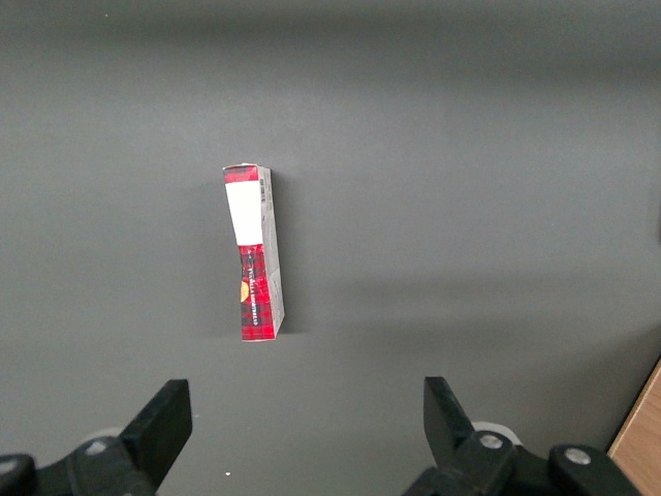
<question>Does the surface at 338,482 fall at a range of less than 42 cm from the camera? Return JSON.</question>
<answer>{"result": false}</answer>
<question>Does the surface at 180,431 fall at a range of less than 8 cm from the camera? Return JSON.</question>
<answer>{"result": false}</answer>
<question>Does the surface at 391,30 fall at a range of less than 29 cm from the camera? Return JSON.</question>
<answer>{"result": false}</answer>
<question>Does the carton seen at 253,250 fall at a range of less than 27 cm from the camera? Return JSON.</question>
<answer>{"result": false}</answer>
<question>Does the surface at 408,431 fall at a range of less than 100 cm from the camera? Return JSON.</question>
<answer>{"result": true}</answer>
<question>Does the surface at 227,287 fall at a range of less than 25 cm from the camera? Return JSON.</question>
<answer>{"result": false}</answer>
